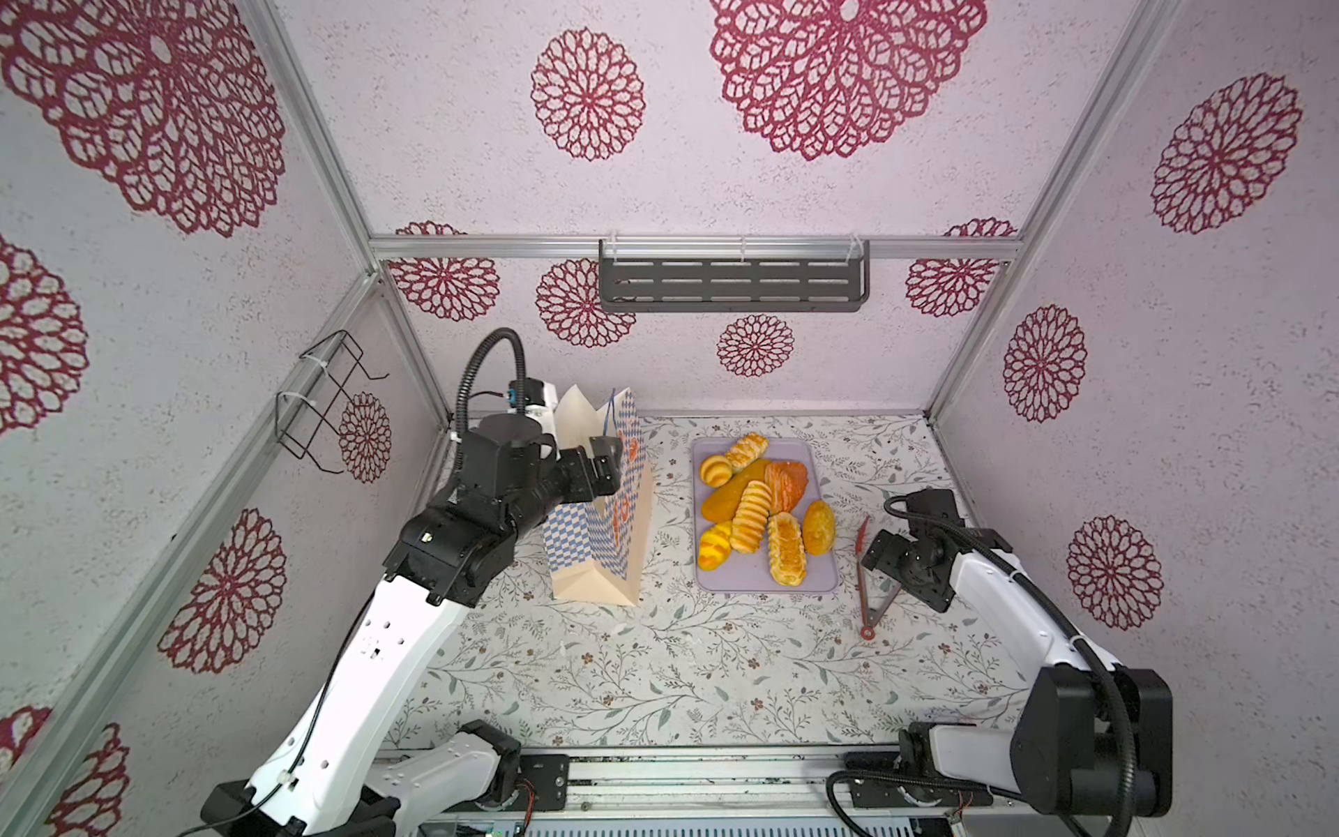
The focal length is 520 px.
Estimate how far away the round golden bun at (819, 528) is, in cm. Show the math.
Endpoints: (819, 500), (819, 556)
Real size: about 10.8 cm
Apparent size = 556 - 500 = 56 px
Depth = focal length * real size / apparent size = 520 * 10.8 / 56 = 100.3 cm
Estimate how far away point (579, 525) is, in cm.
81.7
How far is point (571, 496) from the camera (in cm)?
58.9
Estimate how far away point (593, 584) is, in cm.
92.1
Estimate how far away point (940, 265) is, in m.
1.001
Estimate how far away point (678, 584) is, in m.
0.962
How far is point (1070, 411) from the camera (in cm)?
89.6
